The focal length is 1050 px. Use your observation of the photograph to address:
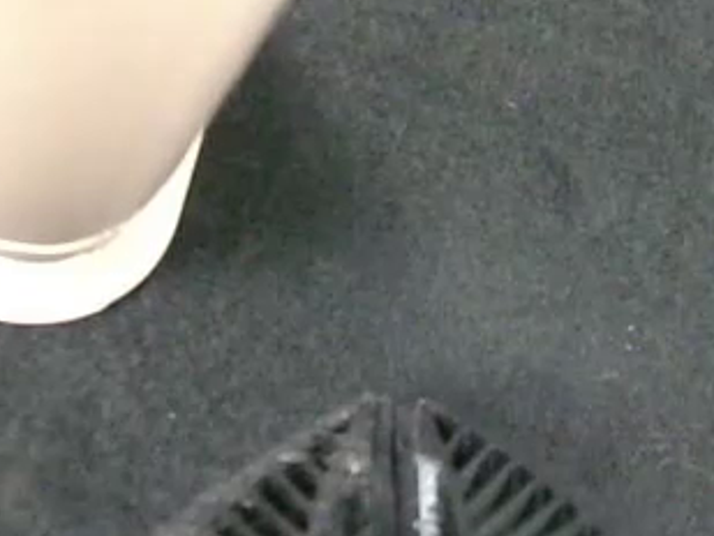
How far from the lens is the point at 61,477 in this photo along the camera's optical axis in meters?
0.127

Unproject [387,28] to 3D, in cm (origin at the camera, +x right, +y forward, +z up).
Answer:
(0.4, 14.8, 3.4)

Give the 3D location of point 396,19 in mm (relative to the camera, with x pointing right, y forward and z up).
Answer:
(6, 149, 35)

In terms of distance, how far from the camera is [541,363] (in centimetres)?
14.7

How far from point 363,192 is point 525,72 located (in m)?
0.032

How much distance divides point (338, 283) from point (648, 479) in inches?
2.09

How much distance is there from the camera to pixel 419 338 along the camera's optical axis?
0.467 ft

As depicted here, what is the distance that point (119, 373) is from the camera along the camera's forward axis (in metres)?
0.131

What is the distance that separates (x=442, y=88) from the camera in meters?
0.149

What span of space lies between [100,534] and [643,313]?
0.262 ft

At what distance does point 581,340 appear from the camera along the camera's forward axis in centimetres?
14.9

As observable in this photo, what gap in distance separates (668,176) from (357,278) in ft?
0.173

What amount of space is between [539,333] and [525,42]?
0.044 m

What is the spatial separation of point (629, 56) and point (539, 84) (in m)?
0.017

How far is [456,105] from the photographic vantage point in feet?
0.491

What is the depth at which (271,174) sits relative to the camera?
0.460ft

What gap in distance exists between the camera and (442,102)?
149mm

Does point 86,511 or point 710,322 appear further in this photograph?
point 710,322

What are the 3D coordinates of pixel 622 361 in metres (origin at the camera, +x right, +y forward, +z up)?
(0.039, 0.150, -0.014)
